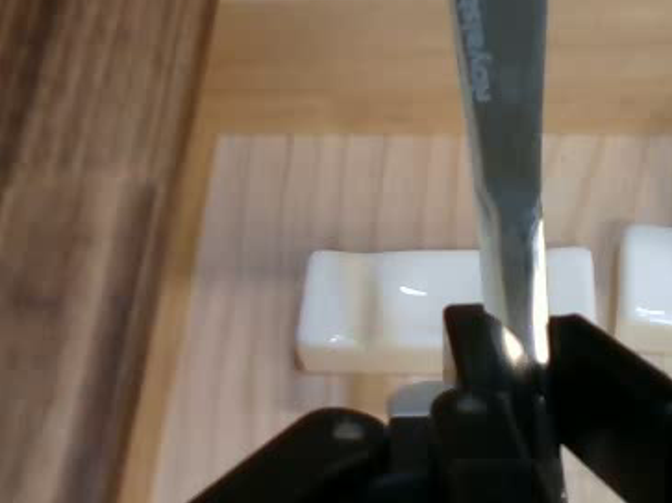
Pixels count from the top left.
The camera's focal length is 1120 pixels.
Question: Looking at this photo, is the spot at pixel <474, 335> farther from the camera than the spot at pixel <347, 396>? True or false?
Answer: false

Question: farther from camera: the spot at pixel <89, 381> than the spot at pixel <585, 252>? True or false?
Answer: false

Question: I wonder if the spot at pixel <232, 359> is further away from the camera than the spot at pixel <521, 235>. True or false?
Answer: true

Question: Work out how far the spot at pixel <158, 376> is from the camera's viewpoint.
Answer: 42.9 cm.

